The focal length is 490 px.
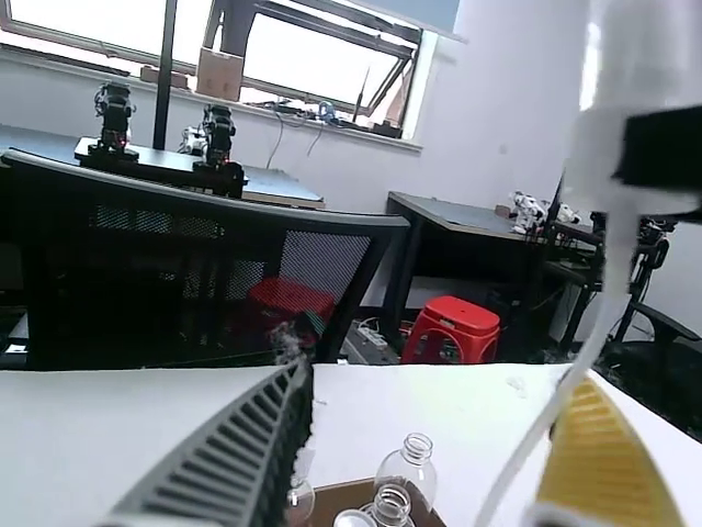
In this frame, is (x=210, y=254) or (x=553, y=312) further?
(x=553, y=312)

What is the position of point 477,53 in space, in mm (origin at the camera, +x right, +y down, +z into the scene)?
(568, -958, 2244)

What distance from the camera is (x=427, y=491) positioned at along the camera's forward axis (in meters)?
0.325

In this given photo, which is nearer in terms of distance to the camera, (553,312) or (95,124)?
(95,124)

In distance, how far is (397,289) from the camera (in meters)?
2.224

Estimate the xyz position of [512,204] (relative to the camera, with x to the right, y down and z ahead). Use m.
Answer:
(0.822, -0.311, 2.533)

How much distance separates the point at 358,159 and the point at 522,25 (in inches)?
39.39

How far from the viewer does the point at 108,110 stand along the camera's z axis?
1017 mm

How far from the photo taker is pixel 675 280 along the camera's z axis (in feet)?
7.575

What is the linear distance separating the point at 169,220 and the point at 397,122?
188.0cm

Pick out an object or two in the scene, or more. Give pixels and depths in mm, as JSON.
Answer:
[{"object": "uncapped bottle", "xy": [408, 466], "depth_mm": 320}]

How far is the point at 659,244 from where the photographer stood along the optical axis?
186.3 centimetres

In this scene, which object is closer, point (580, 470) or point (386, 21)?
point (580, 470)

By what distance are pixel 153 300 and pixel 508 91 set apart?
2171mm

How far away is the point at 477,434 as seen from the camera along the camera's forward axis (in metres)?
0.547

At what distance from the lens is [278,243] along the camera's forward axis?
2.048 feet

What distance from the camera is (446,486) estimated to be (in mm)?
455

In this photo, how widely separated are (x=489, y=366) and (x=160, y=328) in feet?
1.527
